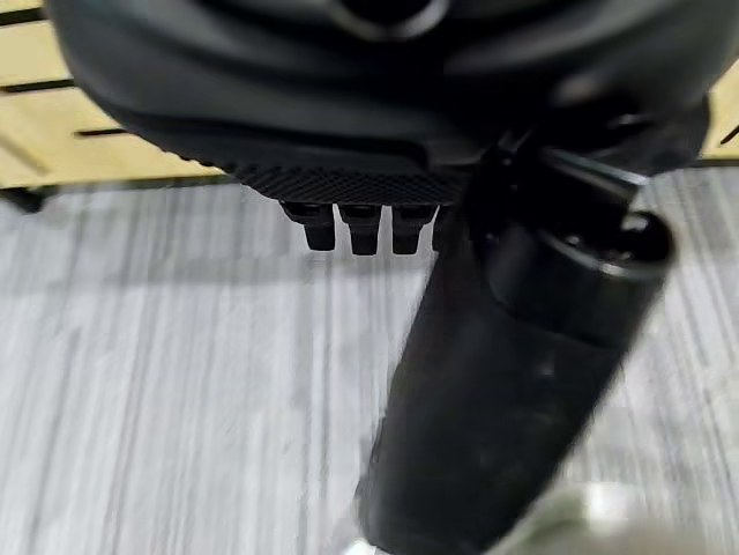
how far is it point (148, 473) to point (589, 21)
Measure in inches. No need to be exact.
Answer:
29 inches
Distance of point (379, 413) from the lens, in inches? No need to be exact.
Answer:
23 inches
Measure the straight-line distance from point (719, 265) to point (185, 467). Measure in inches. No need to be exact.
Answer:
39 inches
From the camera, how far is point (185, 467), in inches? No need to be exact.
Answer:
22 inches
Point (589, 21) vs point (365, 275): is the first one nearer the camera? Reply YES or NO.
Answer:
YES
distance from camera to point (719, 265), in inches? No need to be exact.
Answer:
25 inches
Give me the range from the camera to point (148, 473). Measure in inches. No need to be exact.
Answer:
22 inches
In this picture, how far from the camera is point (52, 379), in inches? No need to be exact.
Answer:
25 inches
